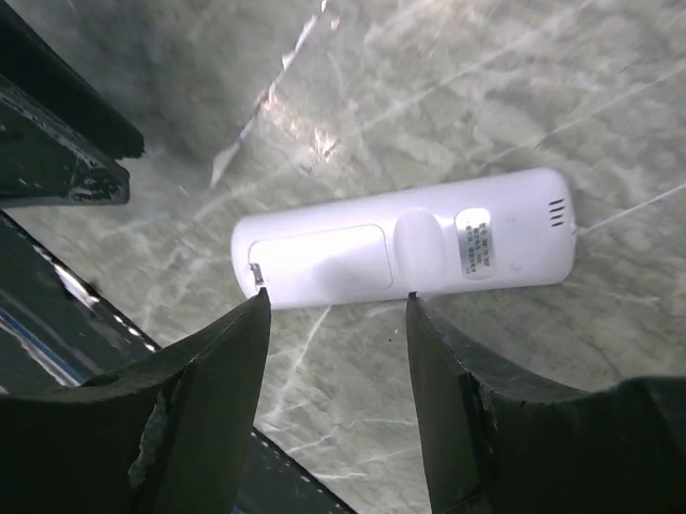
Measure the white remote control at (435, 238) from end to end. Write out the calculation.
True size: about 13.9 cm
Edges: (233, 261), (574, 223)
Size in pixels = sqrt((574 - 233)^2 + (261 - 223)^2) = 343 px
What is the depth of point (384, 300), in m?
0.181
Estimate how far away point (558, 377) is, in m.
0.187
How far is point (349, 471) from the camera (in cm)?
23.5
